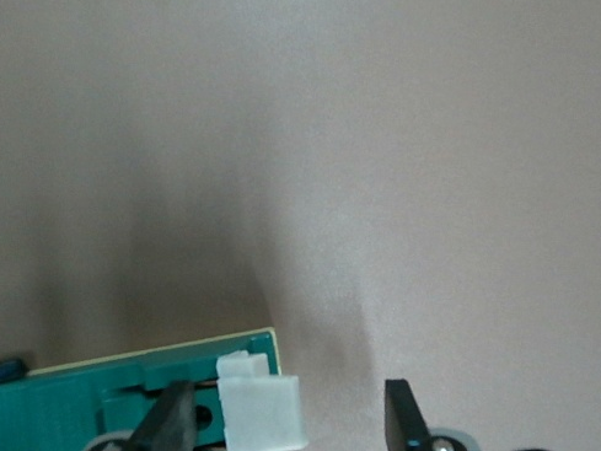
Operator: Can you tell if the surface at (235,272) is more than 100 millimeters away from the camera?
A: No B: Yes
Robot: B
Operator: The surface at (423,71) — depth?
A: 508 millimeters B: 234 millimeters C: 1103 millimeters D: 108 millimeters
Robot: B
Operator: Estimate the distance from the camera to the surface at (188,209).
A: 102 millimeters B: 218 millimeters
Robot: B
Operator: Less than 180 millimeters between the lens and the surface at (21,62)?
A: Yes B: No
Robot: B
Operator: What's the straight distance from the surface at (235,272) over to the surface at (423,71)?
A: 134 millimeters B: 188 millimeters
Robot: A
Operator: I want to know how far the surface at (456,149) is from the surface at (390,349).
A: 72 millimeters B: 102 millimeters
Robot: B
